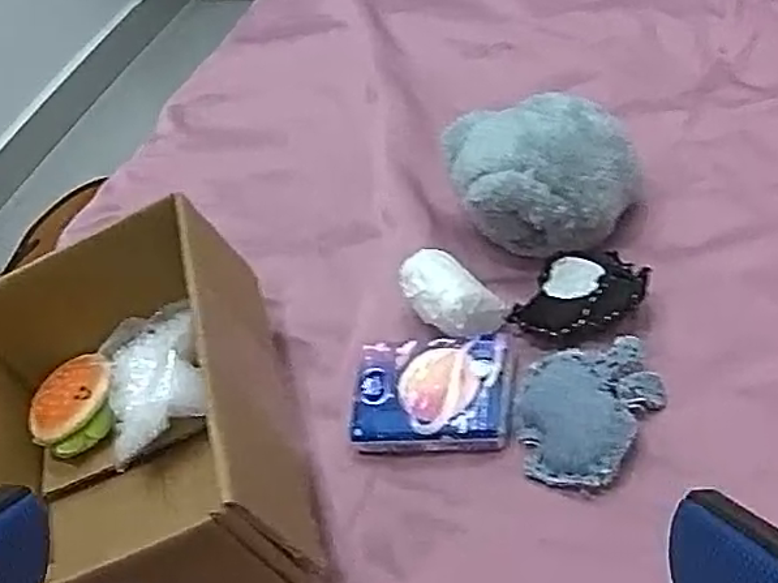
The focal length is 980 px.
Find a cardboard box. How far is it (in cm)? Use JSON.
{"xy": [193, 551], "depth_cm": 33.5}
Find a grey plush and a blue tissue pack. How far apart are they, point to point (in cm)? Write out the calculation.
Grey plush: at (547, 174), depth ≈ 43.3 cm
Blue tissue pack: at (425, 398), depth ≈ 42.1 cm
Offset in the image plane ≈ 11.4 cm
Depth offset = 43.3 − 42.1 = 1.2 cm
Distance = √(offset in the image plane² + depth offset²) = √(11.4² + 1.2²) = 11.5 cm
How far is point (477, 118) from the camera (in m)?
0.480
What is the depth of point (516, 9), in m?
0.611
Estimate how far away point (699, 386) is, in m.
0.384
